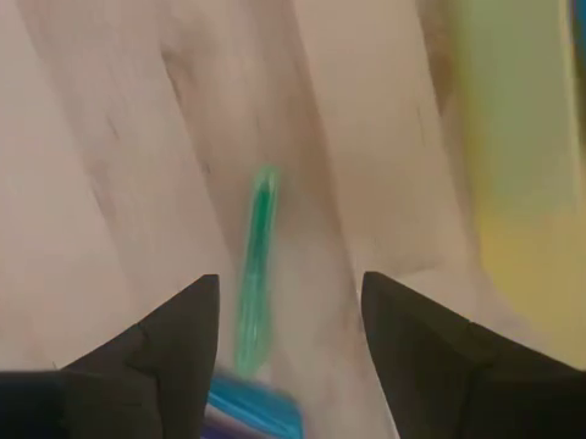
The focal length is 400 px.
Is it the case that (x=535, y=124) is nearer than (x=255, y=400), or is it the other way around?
(x=535, y=124)

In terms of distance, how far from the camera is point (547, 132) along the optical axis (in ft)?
0.510

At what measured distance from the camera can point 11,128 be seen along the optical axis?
0.151 m

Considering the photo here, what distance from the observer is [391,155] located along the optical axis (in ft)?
0.516

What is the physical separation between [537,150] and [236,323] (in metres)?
0.138

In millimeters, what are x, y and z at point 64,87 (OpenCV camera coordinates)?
(-90, -52, 148)

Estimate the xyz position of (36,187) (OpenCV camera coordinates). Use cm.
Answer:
(-10.8, -1.4, 15.7)

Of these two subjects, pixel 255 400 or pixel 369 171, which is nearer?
pixel 369 171

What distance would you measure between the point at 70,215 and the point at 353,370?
142 millimetres

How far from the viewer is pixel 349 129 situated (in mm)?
155

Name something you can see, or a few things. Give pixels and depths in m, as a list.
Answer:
- blue marker [253, 410]: 0.180 m
- green marker [258, 271]: 0.167 m

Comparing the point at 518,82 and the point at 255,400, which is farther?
the point at 255,400

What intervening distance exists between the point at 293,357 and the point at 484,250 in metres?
0.092

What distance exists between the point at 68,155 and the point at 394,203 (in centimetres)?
13.4

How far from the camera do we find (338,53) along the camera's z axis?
148 mm

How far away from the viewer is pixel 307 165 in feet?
0.518

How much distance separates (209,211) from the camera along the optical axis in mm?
161

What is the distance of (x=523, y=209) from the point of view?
6.39 inches
